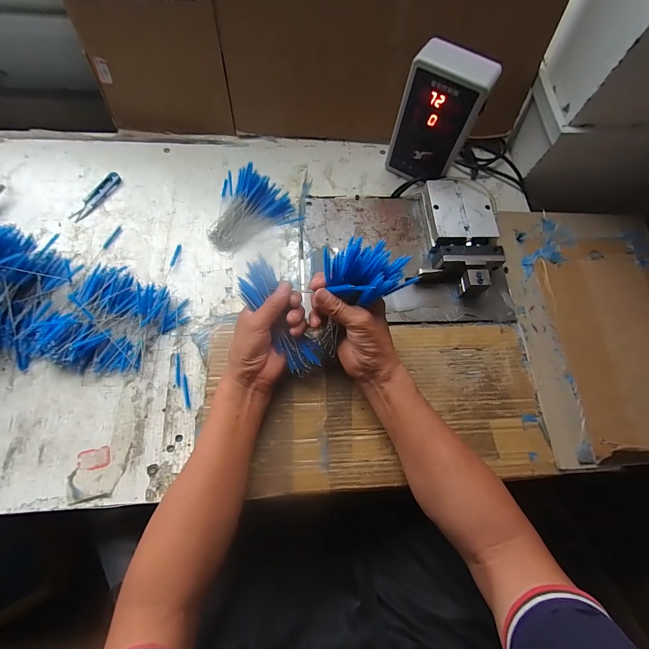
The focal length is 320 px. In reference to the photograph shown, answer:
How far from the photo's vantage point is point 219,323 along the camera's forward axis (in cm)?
45.5

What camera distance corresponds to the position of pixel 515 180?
1.943 ft

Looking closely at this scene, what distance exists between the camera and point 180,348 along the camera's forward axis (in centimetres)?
43.8

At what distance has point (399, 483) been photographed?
0.391m

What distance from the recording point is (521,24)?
0.488 meters

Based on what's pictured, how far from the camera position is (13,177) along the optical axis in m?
0.535

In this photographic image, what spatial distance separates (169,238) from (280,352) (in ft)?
0.915

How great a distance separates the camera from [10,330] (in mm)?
410

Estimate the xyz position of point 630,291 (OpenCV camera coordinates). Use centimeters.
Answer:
(50.4, -5.4, 52.2)

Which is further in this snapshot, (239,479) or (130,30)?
(130,30)

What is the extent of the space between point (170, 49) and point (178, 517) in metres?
0.671

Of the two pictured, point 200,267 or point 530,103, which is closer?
point 200,267

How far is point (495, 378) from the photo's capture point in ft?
1.466

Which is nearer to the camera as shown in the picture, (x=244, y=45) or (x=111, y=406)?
(x=111, y=406)

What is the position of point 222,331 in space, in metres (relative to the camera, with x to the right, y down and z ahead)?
(-0.145, 0.009, 0.449)

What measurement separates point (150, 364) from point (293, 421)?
0.208 meters

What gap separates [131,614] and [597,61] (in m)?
0.850

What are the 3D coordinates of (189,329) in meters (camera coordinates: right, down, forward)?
(-0.193, 0.007, 0.450)

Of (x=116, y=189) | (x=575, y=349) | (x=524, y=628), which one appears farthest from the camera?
(x=116, y=189)

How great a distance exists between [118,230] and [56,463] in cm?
33.9

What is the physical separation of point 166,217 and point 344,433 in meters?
0.439

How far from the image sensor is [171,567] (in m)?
0.298

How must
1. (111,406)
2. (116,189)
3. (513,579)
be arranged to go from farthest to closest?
1. (116,189)
2. (111,406)
3. (513,579)
